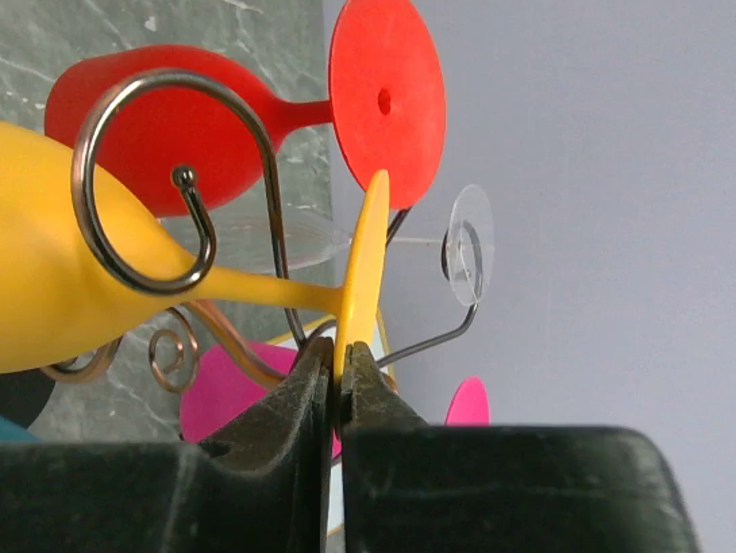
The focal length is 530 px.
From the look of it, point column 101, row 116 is 107 mm from the camera.
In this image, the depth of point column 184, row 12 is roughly 507 mm.
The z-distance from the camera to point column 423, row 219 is 672 mm.
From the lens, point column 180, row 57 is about 234 mm away.
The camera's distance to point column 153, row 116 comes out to 232 mm.
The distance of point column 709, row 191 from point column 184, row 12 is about 532 mm.
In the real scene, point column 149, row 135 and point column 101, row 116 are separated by 138 mm, point to point.
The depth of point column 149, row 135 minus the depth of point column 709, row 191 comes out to -273 mm.
